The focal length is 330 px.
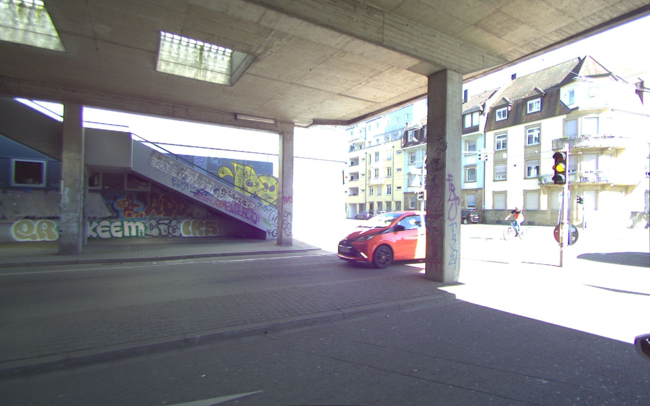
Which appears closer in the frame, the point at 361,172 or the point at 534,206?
the point at 534,206

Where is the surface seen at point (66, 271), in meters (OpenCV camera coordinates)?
(-5.98, 1.45, 7.63)

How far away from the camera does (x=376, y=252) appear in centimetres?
872

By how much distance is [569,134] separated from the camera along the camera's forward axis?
3338 cm

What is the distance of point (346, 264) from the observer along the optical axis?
8933 millimetres

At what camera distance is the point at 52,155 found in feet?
33.6

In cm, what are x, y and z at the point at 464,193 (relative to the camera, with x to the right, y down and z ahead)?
(1805, -158, 4383)

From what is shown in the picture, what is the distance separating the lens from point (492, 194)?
40386 millimetres

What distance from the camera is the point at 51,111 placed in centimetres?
1262

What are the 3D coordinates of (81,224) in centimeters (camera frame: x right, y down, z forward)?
(-868, 64, 1174)

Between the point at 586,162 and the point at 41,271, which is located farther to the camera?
the point at 586,162

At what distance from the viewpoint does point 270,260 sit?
31.8ft

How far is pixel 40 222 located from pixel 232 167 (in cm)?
753

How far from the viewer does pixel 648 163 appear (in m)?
34.3

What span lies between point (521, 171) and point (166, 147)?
120 ft

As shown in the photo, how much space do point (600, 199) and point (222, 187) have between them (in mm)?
35609

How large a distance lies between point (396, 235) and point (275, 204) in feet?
21.2

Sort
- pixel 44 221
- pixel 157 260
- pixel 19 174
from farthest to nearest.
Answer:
1. pixel 19 174
2. pixel 44 221
3. pixel 157 260

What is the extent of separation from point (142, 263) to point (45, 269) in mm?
2038

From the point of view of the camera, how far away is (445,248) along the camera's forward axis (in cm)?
647

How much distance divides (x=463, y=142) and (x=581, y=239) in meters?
29.4

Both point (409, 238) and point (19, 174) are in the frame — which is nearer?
point (409, 238)

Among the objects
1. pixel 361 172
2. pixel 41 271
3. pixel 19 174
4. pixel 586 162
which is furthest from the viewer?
pixel 361 172
